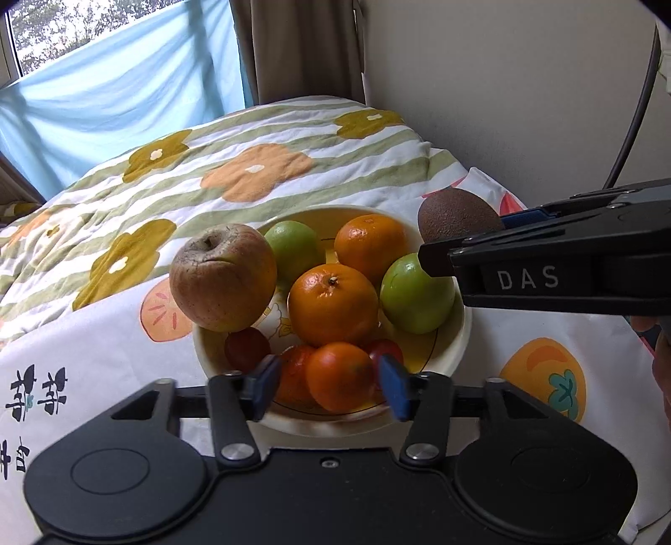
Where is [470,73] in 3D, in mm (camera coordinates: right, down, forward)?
(395, -613, 659)

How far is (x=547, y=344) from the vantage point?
207mm

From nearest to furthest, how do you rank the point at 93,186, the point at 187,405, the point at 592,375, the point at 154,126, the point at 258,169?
the point at 187,405
the point at 592,375
the point at 258,169
the point at 93,186
the point at 154,126

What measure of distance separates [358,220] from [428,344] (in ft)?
0.35

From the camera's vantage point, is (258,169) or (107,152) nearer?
(258,169)

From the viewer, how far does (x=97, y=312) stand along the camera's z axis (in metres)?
0.27

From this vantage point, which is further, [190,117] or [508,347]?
[190,117]

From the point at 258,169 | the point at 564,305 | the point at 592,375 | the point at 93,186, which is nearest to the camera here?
the point at 564,305

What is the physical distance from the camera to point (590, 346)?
181 millimetres

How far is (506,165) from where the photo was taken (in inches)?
28.23

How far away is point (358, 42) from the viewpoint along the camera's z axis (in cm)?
100.6

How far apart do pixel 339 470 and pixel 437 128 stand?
1.10 metres

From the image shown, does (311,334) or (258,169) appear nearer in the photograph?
(311,334)

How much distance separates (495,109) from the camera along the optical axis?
65.3cm

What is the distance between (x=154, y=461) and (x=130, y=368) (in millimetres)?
219

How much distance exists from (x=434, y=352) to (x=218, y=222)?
0.54m

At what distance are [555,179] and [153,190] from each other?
1053 millimetres

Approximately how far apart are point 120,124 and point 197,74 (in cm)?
41.8

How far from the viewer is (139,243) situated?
597 millimetres

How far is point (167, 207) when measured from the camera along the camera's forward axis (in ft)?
2.21

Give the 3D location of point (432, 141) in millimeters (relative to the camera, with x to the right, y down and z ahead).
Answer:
(360, -527, 970)

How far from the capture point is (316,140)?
0.82 metres

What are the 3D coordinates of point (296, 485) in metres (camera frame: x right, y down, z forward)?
(-0.007, 0.038, 0.053)
